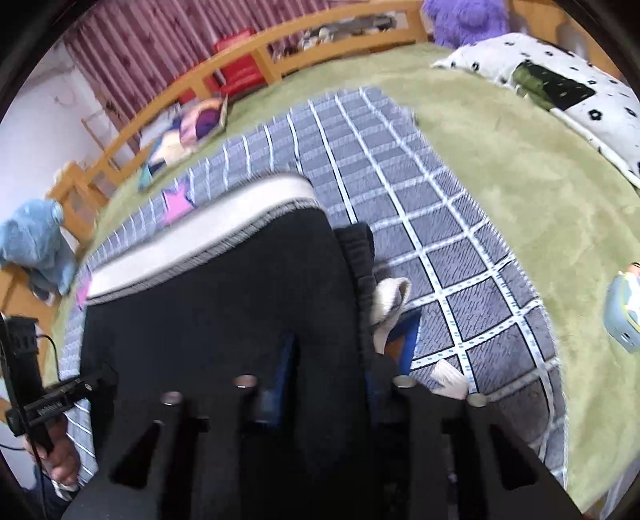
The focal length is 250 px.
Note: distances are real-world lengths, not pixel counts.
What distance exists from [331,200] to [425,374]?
0.602ft

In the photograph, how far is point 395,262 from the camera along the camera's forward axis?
0.590 ft

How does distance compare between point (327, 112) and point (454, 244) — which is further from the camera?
point (327, 112)

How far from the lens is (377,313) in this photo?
12.3 cm

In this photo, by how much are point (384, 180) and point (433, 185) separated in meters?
0.050

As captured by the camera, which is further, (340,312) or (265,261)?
(265,261)

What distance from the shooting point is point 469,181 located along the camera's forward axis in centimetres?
19.5

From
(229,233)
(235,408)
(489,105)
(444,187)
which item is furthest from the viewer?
(489,105)

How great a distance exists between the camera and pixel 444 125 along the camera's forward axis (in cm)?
27.0

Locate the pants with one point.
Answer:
(220, 312)

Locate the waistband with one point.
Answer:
(199, 244)

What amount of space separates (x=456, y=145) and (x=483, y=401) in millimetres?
281

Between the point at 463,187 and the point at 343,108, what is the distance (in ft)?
0.809

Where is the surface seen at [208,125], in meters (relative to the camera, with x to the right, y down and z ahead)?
(-0.348, -0.439, 0.580)

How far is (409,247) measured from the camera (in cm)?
18.2

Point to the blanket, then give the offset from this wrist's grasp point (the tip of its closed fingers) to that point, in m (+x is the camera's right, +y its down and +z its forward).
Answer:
(440,239), offset (0.087, -0.061, 0.044)

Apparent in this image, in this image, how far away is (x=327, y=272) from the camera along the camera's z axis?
0.130 metres

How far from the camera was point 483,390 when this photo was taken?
108 mm

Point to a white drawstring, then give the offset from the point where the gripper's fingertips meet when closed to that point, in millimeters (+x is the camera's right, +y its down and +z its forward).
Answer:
(388, 303), offset (31, -21, -7)

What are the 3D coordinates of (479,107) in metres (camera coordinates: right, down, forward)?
(0.259, -0.275, 0.281)

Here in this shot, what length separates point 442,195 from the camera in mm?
193

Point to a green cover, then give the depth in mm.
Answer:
(499, 168), 195 mm
